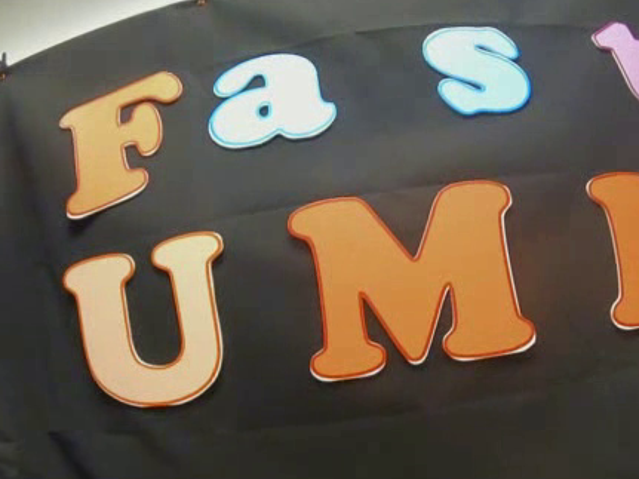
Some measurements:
How big is the depth gap between the spot at x=282, y=54 and the spot at x=371, y=438? Report lengths in millimeters. Answer in JSON.
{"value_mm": 192}
If you measured from the camera, how much farther would the spot at x=9, y=94 be than the spot at x=240, y=159? Report lengths in millimeters. Answer in JSON.
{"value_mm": 164}
What's the spatial distance between the spot at x=282, y=54 and the spot at x=9, y=94? Report lengths in millimeters. Answer in JSON.
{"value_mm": 679}
Give me the range from the camera to the spot at x=240, y=398. Report lengths in millimeters. Answer in JSON.
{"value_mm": 672}
Camera distance of the spot at x=255, y=205? Report lengths in millimeters. Answer in JSON.
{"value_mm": 743}
How far would I have to move to get from the spot at x=240, y=159 to the spot at x=255, y=205 in a straight line? Report lengths in millimeters. Answer in JSON.
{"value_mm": 100}
